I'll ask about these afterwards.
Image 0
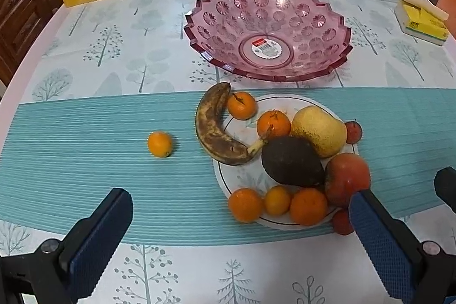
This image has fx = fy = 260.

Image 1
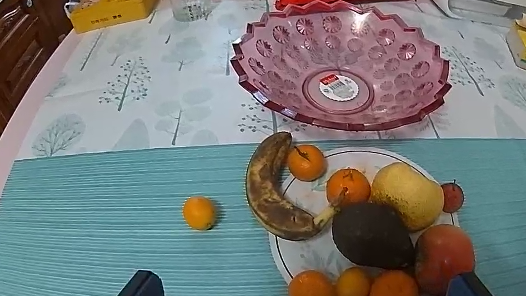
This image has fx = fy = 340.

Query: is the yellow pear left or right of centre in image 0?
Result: right
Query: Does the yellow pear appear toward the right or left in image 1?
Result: right
